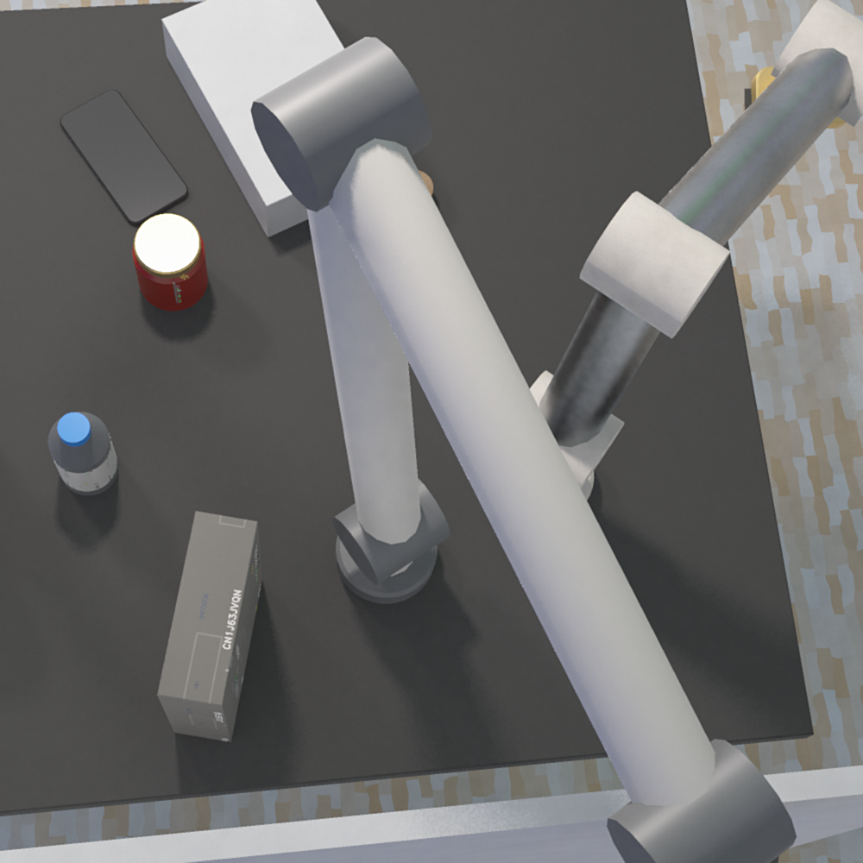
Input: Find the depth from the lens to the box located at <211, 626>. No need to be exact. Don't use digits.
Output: One hundred forty-four centimetres.
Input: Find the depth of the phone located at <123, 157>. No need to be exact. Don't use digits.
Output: One hundred eighty-one centimetres.
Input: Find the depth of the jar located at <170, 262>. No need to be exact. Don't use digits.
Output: One hundred sixty-eight centimetres.
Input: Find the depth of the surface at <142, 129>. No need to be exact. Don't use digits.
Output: One hundred eighty-two centimetres.
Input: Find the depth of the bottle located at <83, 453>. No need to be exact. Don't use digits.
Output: One hundred sixty centimetres.
